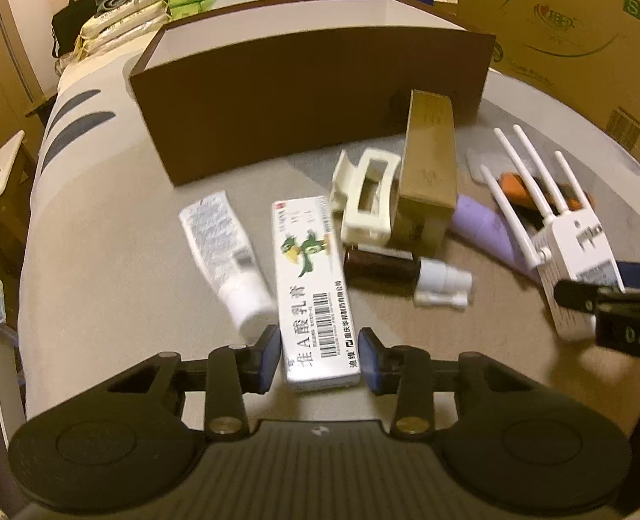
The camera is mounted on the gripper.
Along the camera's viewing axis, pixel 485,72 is 0.260 metres out.
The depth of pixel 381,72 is 0.239 metres.
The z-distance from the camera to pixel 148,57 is 0.231 metres.
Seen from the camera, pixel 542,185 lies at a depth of 0.211 metres.
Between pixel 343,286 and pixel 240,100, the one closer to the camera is pixel 343,286.
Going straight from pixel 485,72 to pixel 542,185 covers 0.144 metres.
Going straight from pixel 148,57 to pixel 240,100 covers 0.125 metres.
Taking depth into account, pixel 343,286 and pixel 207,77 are 0.182 metres apart.
